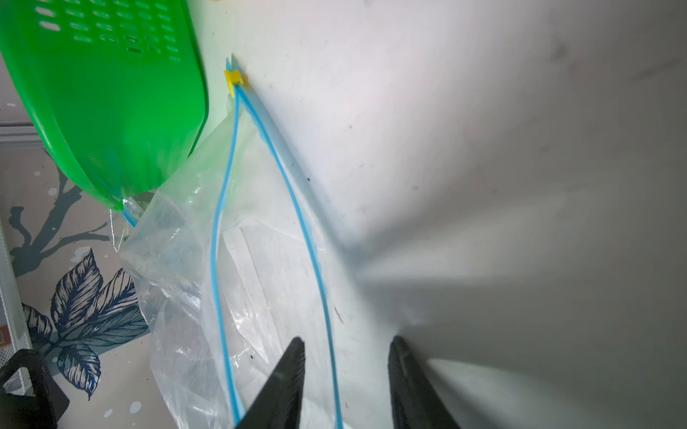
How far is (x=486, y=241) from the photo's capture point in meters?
0.062

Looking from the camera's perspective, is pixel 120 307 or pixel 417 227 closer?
pixel 417 227

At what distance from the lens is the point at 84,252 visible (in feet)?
2.078

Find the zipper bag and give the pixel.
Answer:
(260, 278)

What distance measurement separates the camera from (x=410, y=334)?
89 mm

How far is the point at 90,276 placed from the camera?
0.632 metres

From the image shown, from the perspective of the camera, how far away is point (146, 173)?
236mm

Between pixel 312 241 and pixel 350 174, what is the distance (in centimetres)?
5.0

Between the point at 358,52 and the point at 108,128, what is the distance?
0.635 ft

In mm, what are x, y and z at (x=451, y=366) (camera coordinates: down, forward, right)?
(47, 79, 35)

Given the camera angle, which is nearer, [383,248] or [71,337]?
[383,248]

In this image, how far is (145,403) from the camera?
0.638 metres

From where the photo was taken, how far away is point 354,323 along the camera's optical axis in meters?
0.117

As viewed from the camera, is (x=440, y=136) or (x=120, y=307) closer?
(x=440, y=136)

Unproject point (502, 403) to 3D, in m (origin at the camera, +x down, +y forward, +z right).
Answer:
(0.050, 0.068, 0.045)

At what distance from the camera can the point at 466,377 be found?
75 millimetres

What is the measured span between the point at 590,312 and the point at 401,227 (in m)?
0.047

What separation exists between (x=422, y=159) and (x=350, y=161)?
0.097 feet
